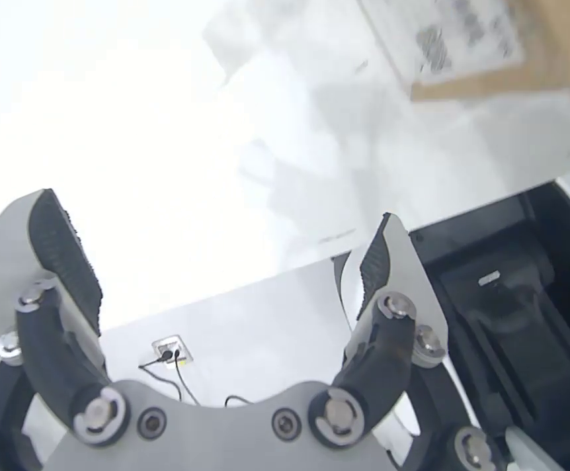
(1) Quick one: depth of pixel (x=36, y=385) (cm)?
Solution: The camera is 6.2 cm from pixel (x=36, y=385).
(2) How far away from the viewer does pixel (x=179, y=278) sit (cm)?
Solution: Somewhere near 33.0 cm.
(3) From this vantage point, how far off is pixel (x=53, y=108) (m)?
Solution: About 0.262 m from the camera.
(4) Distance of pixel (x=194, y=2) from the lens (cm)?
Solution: Roughly 23.4 cm from the viewpoint.
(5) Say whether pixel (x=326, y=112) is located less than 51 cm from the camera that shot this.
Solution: Yes
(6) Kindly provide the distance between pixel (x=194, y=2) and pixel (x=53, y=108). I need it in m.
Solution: It's about 0.171 m.
